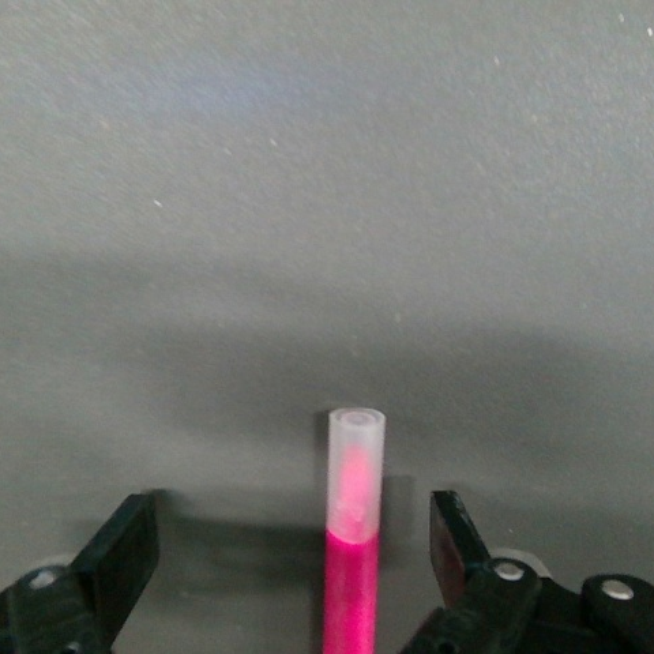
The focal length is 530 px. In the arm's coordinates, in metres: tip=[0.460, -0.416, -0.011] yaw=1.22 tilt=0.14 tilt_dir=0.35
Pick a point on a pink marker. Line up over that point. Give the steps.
Pink marker: at (350, 587)
Where the gripper would land: (295, 532)
Gap right in the image ~ 0.015 m
Gap up in the image ~ -0.009 m
Image right, in the arm's axes = (cos(yaw), sin(yaw)) = (cos(1.22), sin(1.22)) = (0.344, 0.939)
Image up, in the arm's axes = (-sin(yaw), cos(yaw)) = (-0.939, 0.344)
Move = gap right * image right + gap up * image up = 0.015 * (0.344, 0.939) + (-0.009) * (-0.939, 0.344) = (0.014, 0.011) m
New position = tip + move = (0.460, -0.416) + (0.014, 0.011) = (0.474, -0.405) m
Length of the move = sqrt(0.014**2 + 0.011**2) = 0.018 m
Already lined up (within 0.02 m)? 0.018 < 0.02, so yes
